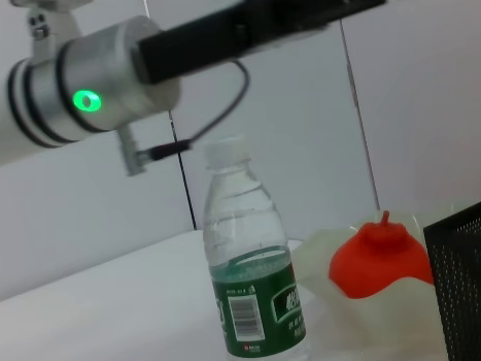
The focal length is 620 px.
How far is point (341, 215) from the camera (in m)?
0.73
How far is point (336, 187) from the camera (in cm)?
73.1
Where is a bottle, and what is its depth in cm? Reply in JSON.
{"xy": [245, 241], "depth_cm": 43.3}
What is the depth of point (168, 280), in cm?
75.4
